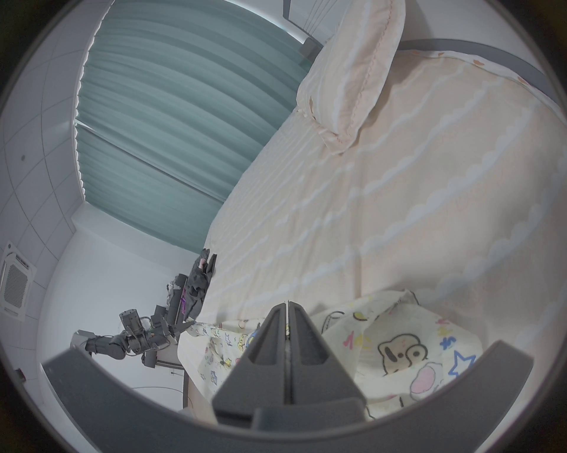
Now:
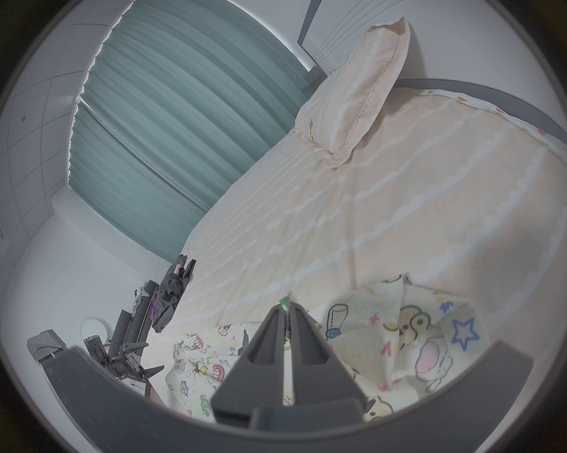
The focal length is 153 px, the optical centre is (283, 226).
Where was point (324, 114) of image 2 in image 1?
[323, 91]
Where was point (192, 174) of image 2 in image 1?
[203, 168]
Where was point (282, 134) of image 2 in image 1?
[286, 113]
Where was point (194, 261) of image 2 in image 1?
[215, 256]
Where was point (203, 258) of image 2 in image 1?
[223, 253]
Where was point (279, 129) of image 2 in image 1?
[283, 108]
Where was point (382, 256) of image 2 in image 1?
[390, 265]
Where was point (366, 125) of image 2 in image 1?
[372, 99]
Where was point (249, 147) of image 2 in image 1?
[255, 132]
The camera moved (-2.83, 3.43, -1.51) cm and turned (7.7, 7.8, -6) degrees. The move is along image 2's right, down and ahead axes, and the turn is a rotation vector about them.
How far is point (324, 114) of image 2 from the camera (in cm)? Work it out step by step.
In image 1: (323, 91)
Lens distortion: too large to triangulate
Depth by eye ≈ 33.2 cm
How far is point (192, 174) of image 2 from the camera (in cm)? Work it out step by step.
In image 1: (203, 168)
Lens distortion: too large to triangulate
Depth by eye ≈ 144.7 cm
